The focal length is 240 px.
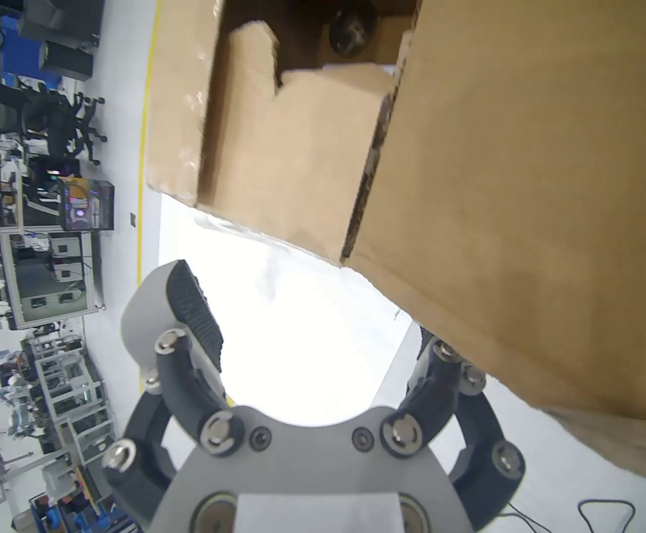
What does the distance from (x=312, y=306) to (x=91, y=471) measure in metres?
5.999

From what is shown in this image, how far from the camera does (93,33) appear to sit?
7.085 ft

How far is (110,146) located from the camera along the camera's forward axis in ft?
7.332

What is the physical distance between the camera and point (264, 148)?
14.5cm

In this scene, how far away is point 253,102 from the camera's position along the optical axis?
0.474ft

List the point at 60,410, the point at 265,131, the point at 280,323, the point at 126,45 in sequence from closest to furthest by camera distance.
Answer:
the point at 265,131, the point at 280,323, the point at 126,45, the point at 60,410

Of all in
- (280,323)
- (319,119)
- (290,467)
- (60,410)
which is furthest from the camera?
(60,410)

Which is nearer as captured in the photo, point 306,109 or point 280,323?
point 306,109

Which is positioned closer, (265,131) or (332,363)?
(265,131)

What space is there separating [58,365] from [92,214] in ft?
11.139

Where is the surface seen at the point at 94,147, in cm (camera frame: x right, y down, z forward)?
(-245.9, -135.8, 251.6)

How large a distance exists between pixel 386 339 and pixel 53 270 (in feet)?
12.347

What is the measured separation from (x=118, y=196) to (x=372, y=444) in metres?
3.003

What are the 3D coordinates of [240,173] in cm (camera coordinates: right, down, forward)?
(-5.0, -6.4, 16.0)

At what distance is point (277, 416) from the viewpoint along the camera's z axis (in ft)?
1.417

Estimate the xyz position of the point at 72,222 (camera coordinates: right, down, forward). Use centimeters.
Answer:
(-235.5, -44.8, 219.8)

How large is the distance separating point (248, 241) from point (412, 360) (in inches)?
11.85

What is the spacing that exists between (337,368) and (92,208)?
3.029 meters

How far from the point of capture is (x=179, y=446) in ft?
7.471

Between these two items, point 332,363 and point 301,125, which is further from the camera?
point 332,363

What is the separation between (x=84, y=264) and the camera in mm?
2669

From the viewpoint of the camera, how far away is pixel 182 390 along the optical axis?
0.070 metres

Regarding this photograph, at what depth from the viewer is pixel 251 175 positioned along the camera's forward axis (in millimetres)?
155
